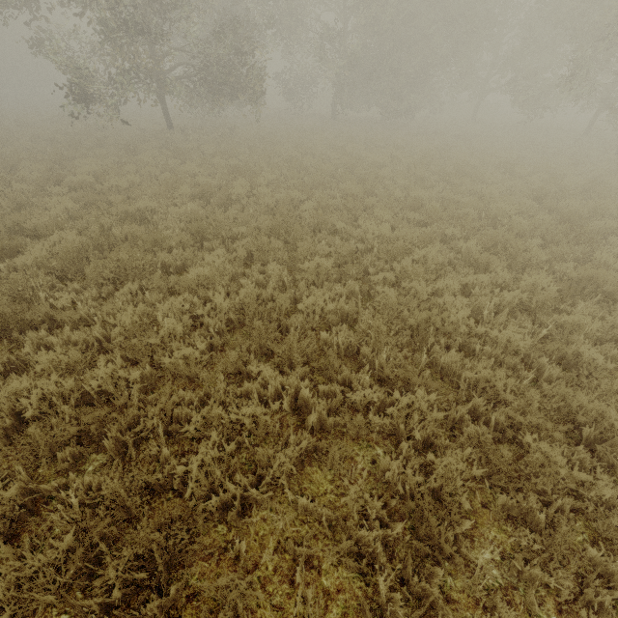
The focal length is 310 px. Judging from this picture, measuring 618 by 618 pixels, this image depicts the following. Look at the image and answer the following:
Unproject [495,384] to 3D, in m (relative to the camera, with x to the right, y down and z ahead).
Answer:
(2.25, 0.91, 3.72)

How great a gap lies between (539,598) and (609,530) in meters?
0.93

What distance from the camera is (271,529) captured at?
2.89 metres

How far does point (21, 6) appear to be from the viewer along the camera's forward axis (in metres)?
14.1

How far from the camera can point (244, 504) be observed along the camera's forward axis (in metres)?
3.05

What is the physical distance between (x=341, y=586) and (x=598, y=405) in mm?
3295

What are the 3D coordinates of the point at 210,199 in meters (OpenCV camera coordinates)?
(-2.97, -3.33, 9.38)

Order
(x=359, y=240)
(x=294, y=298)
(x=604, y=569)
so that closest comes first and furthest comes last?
(x=604, y=569) → (x=294, y=298) → (x=359, y=240)

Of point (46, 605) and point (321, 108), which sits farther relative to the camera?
point (321, 108)

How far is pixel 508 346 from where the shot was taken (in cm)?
449

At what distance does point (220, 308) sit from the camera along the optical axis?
4.90 m

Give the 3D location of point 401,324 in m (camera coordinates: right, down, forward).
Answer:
(1.47, 0.25, 4.94)

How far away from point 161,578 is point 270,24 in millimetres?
23607

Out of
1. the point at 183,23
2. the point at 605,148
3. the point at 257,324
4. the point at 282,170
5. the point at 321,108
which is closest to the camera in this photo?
the point at 257,324

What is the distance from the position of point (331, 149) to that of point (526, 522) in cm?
1741

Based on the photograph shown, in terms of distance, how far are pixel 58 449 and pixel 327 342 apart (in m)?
3.49

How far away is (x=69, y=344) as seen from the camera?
4520 mm

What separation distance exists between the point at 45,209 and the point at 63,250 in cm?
378

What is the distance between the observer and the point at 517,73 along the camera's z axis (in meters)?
23.2

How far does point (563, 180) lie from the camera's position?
11445mm

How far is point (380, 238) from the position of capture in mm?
7078

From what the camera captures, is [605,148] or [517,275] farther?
[605,148]

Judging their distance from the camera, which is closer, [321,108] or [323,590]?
[323,590]
